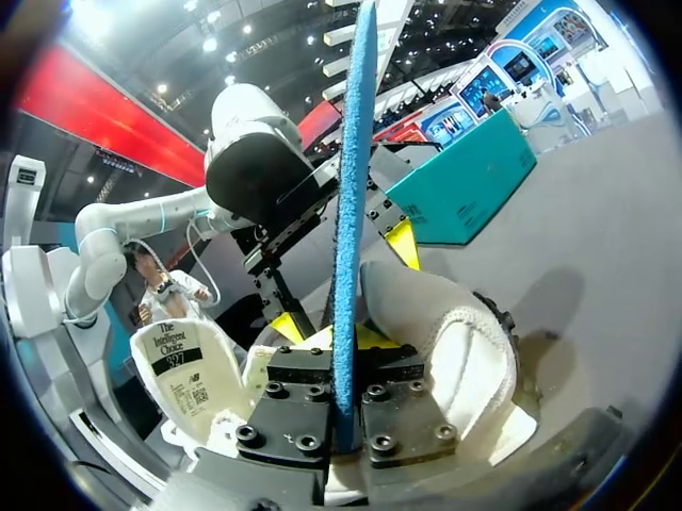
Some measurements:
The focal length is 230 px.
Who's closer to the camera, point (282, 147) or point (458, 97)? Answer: point (282, 147)
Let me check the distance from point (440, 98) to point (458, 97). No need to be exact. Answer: ~47 inches
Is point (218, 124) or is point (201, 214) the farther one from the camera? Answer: point (201, 214)
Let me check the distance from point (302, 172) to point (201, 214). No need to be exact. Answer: ~22 inches
